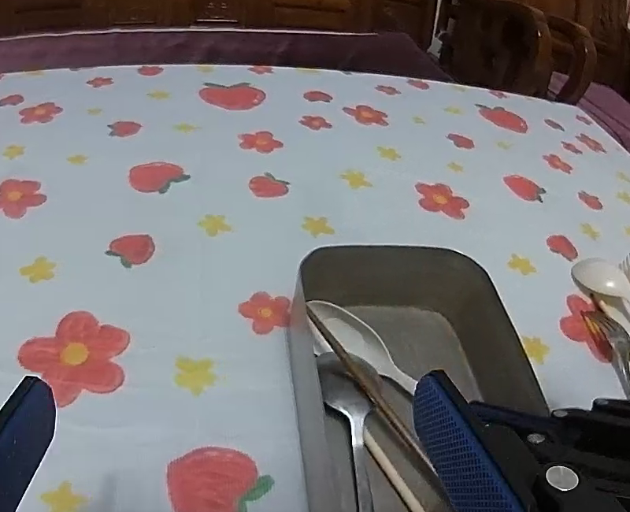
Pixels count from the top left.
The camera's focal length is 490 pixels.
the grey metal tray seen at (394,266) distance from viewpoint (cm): 30.5
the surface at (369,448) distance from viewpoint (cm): 24.7
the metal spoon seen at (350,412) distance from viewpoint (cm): 25.4
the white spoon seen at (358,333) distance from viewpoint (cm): 28.6
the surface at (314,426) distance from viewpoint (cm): 22.5
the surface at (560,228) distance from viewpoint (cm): 45.3
